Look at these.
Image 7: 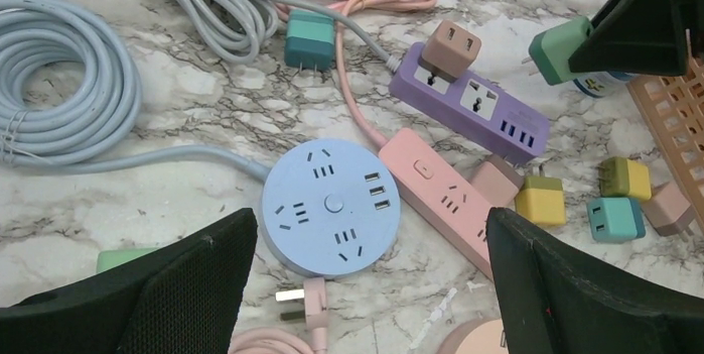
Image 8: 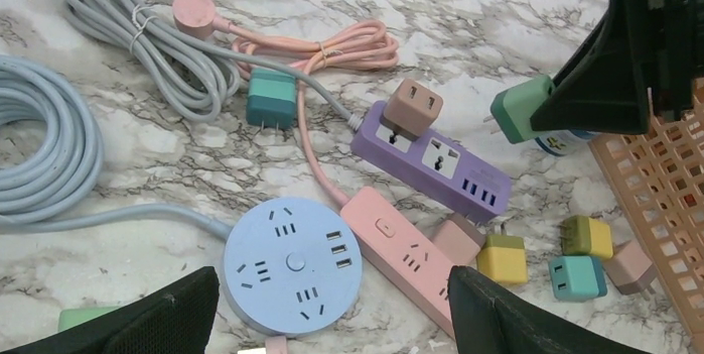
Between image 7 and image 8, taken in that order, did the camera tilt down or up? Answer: Up.
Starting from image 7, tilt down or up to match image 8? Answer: Up.
